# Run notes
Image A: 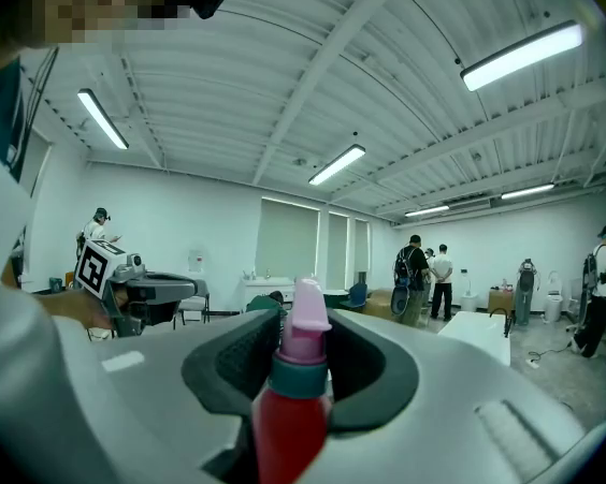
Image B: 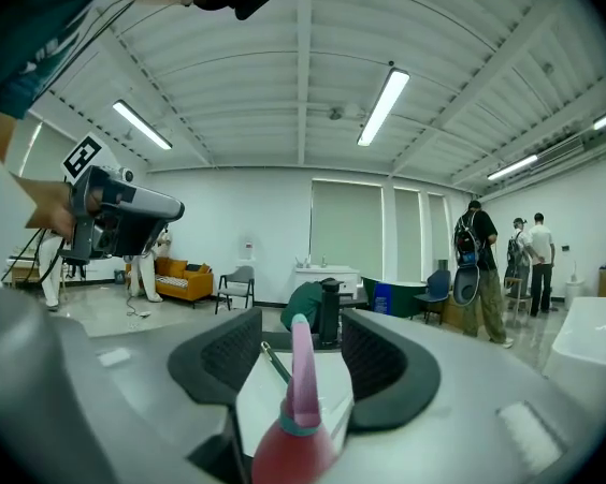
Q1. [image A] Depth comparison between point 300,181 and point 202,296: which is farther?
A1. point 300,181

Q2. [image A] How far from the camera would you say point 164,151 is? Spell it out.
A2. seven feet

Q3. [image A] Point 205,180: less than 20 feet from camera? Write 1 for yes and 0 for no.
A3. 1

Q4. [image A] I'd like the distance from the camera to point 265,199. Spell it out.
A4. twelve feet

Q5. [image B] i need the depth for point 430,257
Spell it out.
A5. eleven feet

